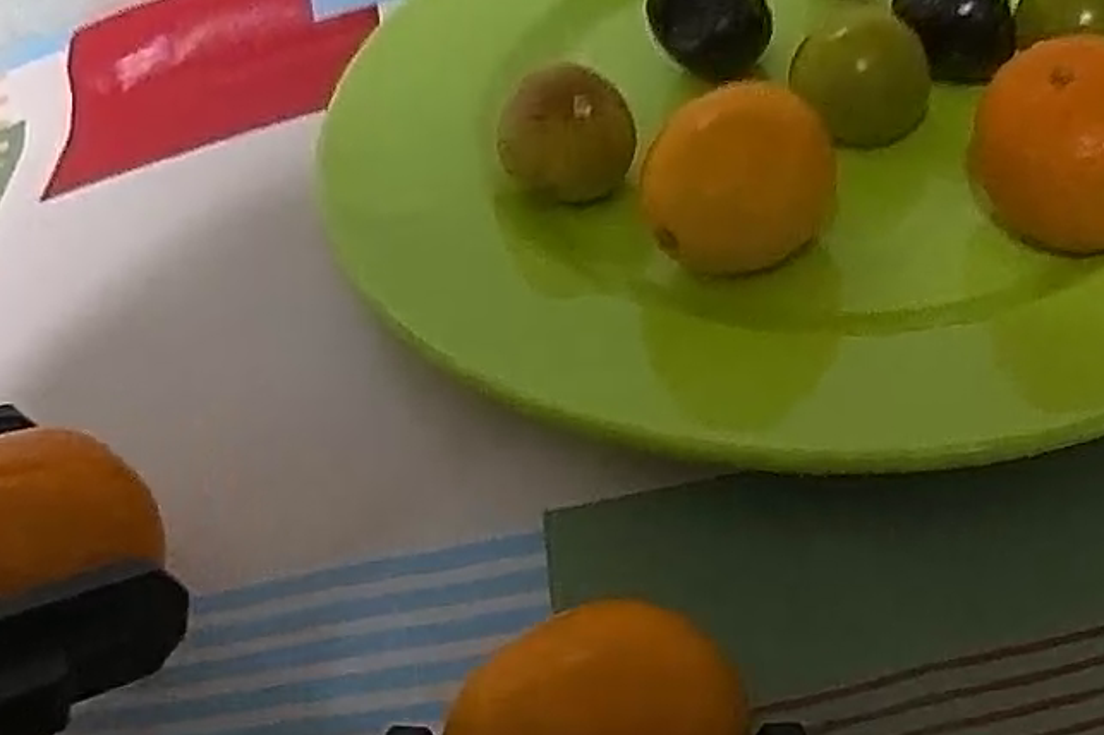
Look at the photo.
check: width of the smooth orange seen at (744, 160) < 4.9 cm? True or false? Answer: true
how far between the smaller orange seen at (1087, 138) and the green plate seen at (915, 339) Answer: roughly 4.6 cm
